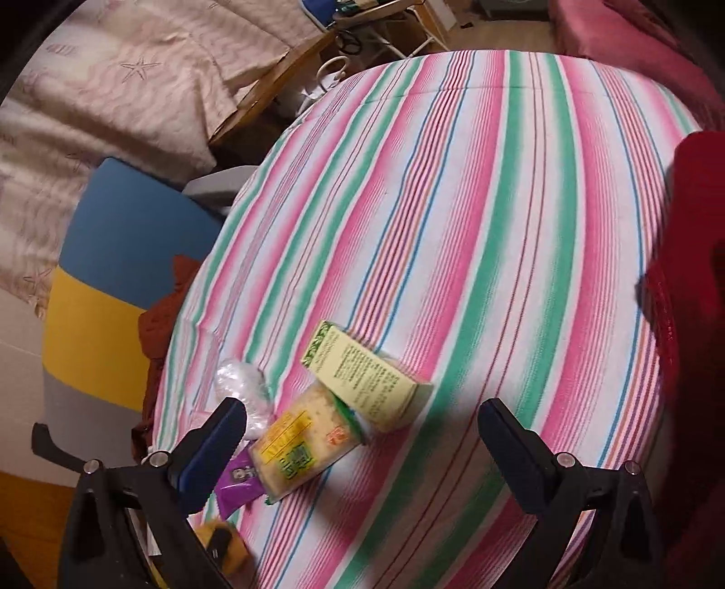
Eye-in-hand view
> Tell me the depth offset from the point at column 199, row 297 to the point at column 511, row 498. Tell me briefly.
Close to -22.4 centimetres.
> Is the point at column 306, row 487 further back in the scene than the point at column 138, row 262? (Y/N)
N.
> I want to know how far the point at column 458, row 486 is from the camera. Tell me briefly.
12.6 centimetres from the camera.
